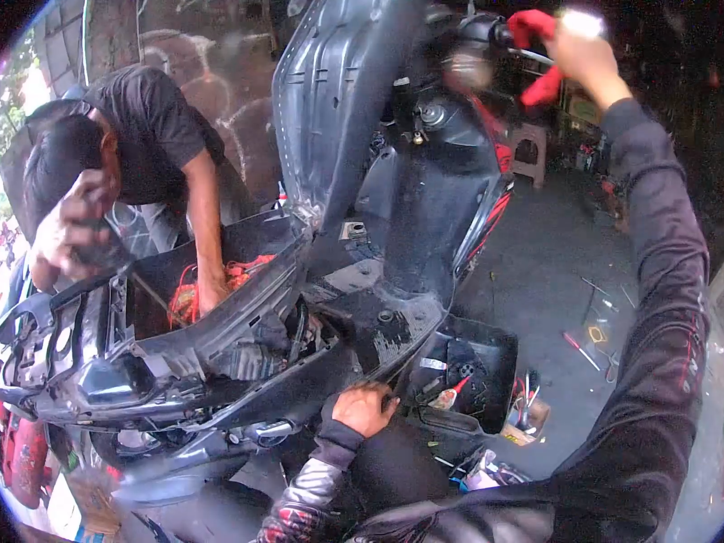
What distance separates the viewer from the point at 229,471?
513mm

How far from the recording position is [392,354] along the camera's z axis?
69.5 centimetres

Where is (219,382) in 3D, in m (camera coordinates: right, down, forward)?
(-0.249, 0.189, 0.409)

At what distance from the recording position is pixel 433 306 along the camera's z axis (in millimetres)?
806

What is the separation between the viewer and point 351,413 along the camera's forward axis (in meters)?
0.43

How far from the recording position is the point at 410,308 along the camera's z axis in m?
0.81

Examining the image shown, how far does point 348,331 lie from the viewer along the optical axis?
2.463ft

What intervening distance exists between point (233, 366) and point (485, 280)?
3.530ft

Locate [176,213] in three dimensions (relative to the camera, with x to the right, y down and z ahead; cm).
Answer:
(-59.5, -19.0, 73.0)

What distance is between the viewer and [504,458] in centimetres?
65.3

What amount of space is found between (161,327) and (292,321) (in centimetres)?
25.8

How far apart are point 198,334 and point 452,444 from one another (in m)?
0.78

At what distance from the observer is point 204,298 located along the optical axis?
0.42 meters

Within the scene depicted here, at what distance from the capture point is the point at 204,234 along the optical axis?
447 mm

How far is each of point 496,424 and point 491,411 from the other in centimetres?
5.4

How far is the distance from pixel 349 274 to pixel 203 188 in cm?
58.6

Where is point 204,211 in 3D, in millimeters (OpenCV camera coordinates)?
(-292, -113, 448)
